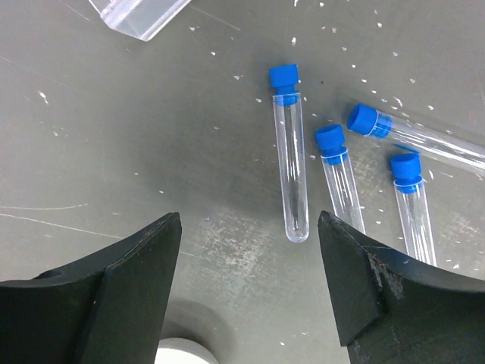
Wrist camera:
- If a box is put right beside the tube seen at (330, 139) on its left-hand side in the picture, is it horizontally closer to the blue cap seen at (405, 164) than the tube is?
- No
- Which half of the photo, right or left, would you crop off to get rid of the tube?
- Right
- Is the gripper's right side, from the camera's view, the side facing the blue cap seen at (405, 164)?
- Yes
